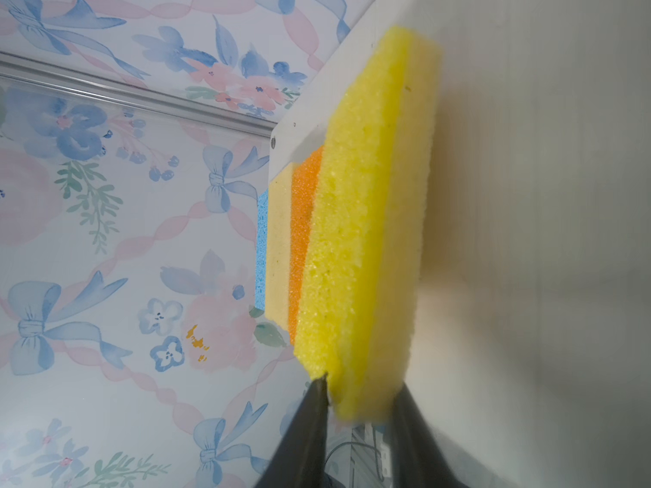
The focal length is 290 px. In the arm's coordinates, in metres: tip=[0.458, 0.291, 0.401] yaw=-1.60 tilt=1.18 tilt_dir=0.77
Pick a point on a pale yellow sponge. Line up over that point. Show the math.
Pale yellow sponge: at (280, 191)
Spot straight below the gripper: (434, 380)
Gap right in the image ≈ -0.140 m
Gap up in the image ≈ 0.114 m
Image right, in the arm's axes = (cos(yaw), sin(yaw)) = (cos(-1.60), sin(-1.60)) = (-0.029, -1.000)
Image up, in the arm's axes = (-sin(yaw), cos(yaw)) = (1.000, -0.029)
Move = gap right × image right + gap up × image up = -0.140 × (-0.029, -1.000) + 0.114 × (1.000, -0.029) = (0.118, 0.137) m
New position = tip + move = (0.458, 0.291) + (0.118, 0.137) = (0.576, 0.428) m
Distance to move = √(0.118² + 0.137²) = 0.181 m
Lined up before the move (within 0.02 m)? 0.181 ≥ 0.02, so no
